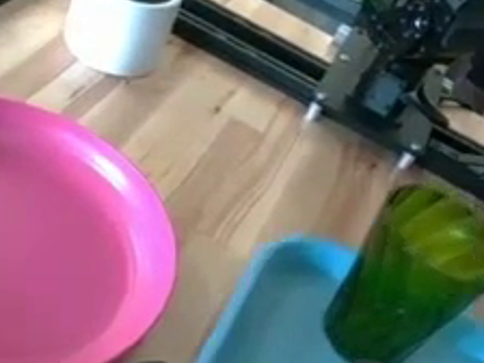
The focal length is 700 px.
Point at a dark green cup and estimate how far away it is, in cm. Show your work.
Pixel: (431, 258)
Edges: (334, 347), (471, 209)
Size in the image = sqrt((471 - 334)^2 + (347 - 209)^2) = 194 px
Real size ≈ 13.5 cm
Distance from the camera = focal length * real size / size in the image = 700 * 13.5 / 194 = 48.7 cm
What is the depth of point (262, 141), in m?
0.666
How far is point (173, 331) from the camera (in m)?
0.475
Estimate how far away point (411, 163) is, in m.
0.722
